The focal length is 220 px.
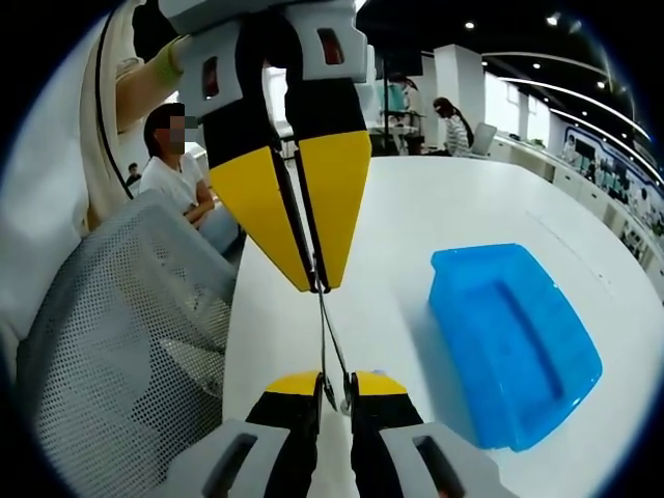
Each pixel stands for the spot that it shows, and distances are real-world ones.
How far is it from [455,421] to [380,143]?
2.570 meters

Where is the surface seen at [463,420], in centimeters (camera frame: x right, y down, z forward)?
(9.4, 11.2, 11.0)

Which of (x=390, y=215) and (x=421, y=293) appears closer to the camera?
(x=421, y=293)

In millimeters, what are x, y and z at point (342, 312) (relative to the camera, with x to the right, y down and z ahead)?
(8, 43, 203)

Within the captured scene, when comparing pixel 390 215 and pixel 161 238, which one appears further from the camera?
pixel 390 215

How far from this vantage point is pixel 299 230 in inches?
2.55

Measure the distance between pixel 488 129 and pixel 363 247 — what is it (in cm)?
220.3

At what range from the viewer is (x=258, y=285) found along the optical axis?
0.239 meters

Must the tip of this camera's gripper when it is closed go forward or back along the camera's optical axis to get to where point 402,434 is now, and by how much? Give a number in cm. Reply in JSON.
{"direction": "back", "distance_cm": 7.6}

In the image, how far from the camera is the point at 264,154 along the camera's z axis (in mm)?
53

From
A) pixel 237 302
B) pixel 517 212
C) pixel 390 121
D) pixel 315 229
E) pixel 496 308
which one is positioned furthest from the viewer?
pixel 390 121

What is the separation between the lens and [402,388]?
0.081 meters

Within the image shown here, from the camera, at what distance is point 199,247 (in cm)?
21.9

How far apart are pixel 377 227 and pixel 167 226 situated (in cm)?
27.5

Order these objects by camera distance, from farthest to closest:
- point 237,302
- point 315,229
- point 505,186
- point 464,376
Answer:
point 505,186 > point 237,302 > point 464,376 > point 315,229

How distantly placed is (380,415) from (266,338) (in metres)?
0.147

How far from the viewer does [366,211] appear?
354 mm

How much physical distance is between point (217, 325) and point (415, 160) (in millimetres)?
714

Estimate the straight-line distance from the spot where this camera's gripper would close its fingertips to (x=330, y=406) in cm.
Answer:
4.1

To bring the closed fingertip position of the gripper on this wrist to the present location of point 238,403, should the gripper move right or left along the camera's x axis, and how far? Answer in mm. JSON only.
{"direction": "left", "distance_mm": 81}

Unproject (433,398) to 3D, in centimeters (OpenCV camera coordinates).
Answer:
(7.3, 9.8, 13.0)

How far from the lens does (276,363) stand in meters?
0.166

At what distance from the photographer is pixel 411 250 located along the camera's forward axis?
0.868ft

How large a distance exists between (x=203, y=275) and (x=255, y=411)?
0.203 metres

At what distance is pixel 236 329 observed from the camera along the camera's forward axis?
0.194 meters

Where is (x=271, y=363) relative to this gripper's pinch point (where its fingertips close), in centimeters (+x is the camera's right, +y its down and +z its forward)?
(-5.7, 1.9, 4.1)

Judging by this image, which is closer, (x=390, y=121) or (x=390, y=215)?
(x=390, y=215)
